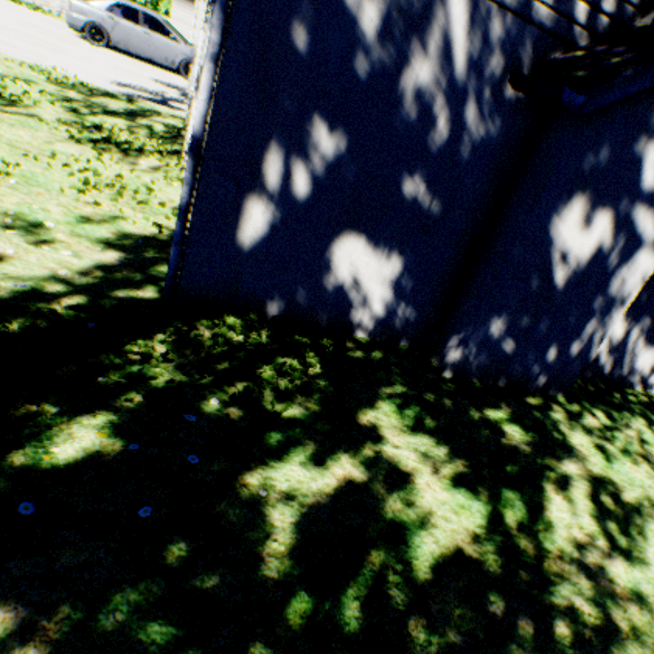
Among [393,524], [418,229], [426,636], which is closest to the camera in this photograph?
[426,636]

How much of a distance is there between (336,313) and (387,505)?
266cm

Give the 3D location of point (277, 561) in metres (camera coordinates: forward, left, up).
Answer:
(3.01, 0.30, -1.47)

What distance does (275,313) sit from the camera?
18.7 feet

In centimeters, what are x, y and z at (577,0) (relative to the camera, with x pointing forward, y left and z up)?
(468, -231, 296)

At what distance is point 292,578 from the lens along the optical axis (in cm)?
294

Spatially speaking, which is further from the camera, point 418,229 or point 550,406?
point 550,406

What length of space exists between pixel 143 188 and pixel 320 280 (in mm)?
3960

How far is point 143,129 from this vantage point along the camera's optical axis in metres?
11.2

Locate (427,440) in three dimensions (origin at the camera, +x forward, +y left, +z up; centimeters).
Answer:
(465, -99, -111)

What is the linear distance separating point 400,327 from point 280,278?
64.4 inches

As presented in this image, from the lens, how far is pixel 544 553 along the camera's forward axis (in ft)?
12.4

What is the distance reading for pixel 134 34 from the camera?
1845 cm

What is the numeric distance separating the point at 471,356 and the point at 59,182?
19.3 ft

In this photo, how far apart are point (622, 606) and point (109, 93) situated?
14.3 meters

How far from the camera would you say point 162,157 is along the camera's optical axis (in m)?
9.84

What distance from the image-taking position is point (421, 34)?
4584 millimetres

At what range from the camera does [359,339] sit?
6040 millimetres

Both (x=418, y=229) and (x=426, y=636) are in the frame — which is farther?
(x=418, y=229)

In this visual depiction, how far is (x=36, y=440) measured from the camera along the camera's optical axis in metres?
3.30

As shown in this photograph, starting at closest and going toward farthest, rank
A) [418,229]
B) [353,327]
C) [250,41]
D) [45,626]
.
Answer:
1. [45,626]
2. [250,41]
3. [418,229]
4. [353,327]

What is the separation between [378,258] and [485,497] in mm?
2802

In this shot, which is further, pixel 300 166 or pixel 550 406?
pixel 550 406
